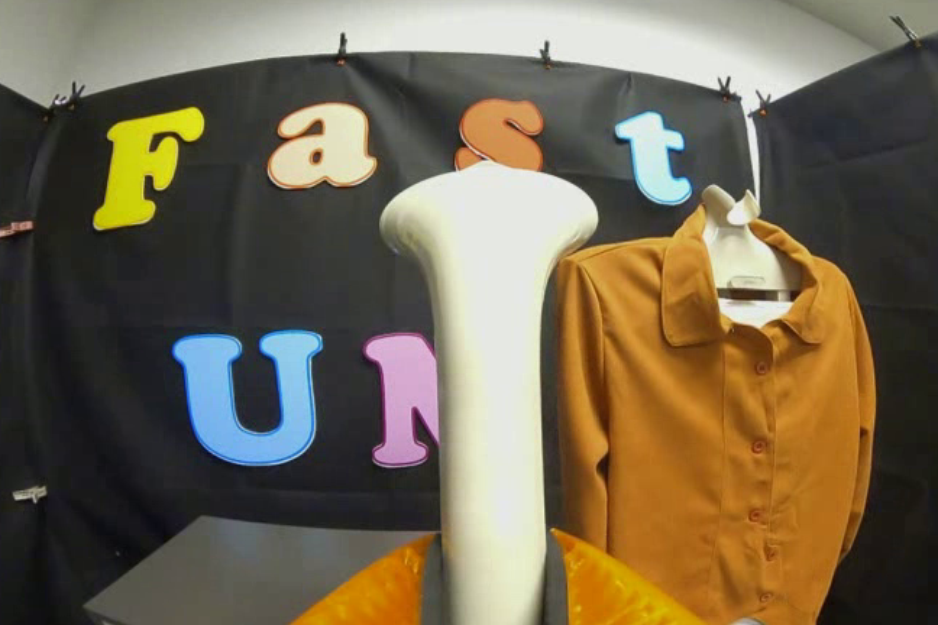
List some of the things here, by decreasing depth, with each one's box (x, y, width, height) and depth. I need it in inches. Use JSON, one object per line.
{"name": "purple letter N", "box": [363, 333, 76, 134], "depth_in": 37.1}
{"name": "blue letter U", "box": [172, 330, 151, 136], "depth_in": 32.6}
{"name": "yellow letter F", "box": [93, 107, 111, 124], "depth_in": 29.9}
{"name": "white mannequin torso", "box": [702, 185, 101, 142], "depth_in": 19.2}

